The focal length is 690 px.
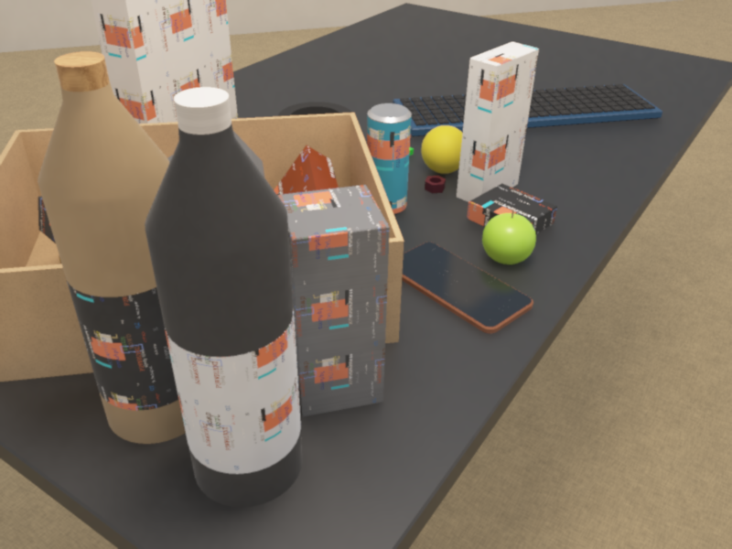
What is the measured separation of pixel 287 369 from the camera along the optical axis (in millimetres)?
485

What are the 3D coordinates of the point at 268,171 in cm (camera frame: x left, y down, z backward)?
(12.5, -13.2, -88.6)

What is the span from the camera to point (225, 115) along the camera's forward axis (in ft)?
1.277

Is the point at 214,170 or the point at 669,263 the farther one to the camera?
the point at 669,263

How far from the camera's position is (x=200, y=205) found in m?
0.395

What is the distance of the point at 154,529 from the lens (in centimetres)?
51.7

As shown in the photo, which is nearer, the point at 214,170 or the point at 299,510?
the point at 214,170

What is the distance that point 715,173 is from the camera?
2.347 m

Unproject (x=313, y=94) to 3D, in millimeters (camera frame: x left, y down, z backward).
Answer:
(94, -322, -1239)

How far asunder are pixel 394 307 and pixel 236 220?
293 mm

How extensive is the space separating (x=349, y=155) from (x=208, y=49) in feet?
0.804

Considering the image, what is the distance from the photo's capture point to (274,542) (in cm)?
51.0

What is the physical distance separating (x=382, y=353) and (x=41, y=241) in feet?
1.579

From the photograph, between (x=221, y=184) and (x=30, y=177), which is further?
(x=30, y=177)

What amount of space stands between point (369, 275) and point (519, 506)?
87.3 cm

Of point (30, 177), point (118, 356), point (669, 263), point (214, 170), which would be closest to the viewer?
point (214, 170)

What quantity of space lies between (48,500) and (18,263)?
67.0cm

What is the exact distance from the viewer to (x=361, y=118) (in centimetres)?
115.4

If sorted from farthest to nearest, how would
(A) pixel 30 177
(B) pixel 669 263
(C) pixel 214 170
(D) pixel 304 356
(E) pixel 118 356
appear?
1. (B) pixel 669 263
2. (A) pixel 30 177
3. (D) pixel 304 356
4. (E) pixel 118 356
5. (C) pixel 214 170

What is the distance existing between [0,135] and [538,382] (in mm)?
2117

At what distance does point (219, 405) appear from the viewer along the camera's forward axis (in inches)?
18.49

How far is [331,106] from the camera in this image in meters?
1.069

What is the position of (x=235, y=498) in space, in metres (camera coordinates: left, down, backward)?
(0.099, 0.170, -0.527)
